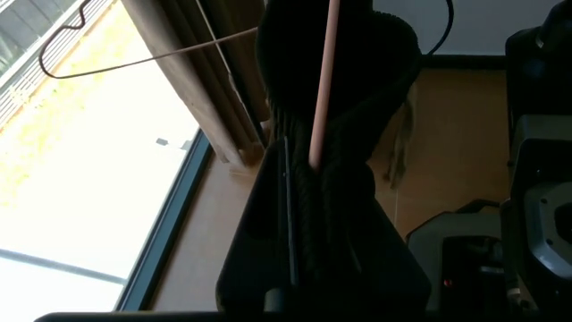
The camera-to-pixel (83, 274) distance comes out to 1111 mm.
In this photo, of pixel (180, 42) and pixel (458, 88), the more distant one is pixel (458, 88).
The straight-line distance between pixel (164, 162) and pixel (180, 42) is 709 mm.
